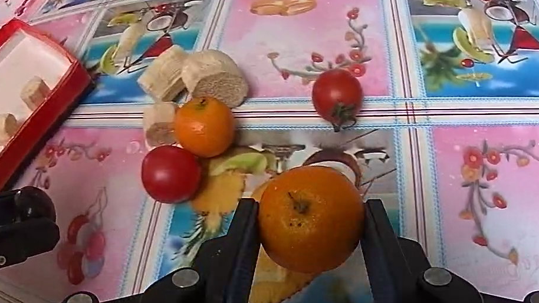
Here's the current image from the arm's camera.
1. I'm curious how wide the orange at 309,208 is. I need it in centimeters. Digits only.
3.2
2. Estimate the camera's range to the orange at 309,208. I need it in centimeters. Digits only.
10.2
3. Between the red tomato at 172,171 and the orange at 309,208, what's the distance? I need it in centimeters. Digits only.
10.0
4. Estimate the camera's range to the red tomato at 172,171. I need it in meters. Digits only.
0.174
